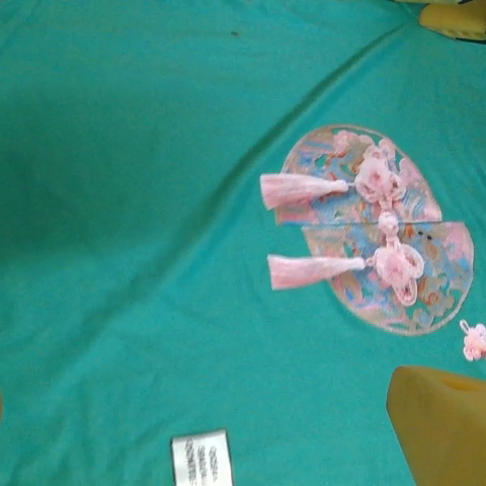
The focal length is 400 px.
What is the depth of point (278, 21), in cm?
31.4
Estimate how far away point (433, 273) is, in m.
0.293
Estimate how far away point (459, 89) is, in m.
0.350
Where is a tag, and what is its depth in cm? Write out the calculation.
Position in the image: (200, 458)
Edges: (174, 463), (229, 457)
Size in pixels = sqrt((229 - 174)^2 + (463 - 457)^2) = 55 px
Actual size: about 3.2 cm
Distance from the camera = focal length * actual size / size in pixels = 400 * 3.2 / 55 = 23.3 cm
